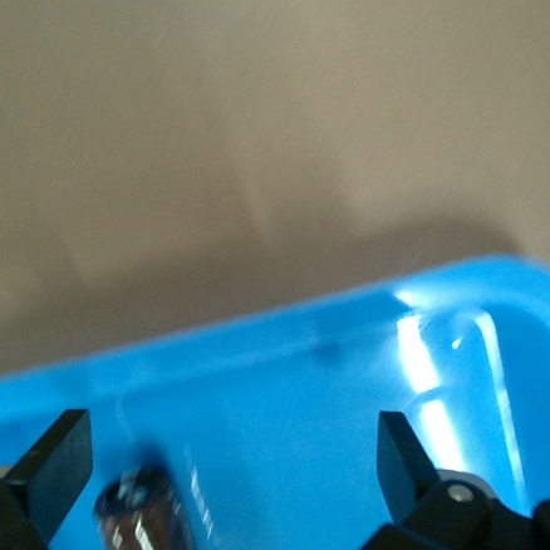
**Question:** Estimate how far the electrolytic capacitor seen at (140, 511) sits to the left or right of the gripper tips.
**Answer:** Left: 3.4 centimeters

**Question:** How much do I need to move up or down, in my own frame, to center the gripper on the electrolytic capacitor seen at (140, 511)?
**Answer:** Down: 3.0 centimeters

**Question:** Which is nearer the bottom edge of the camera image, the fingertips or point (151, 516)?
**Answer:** Point (151, 516)

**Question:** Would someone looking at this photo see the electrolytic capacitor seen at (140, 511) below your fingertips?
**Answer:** Yes

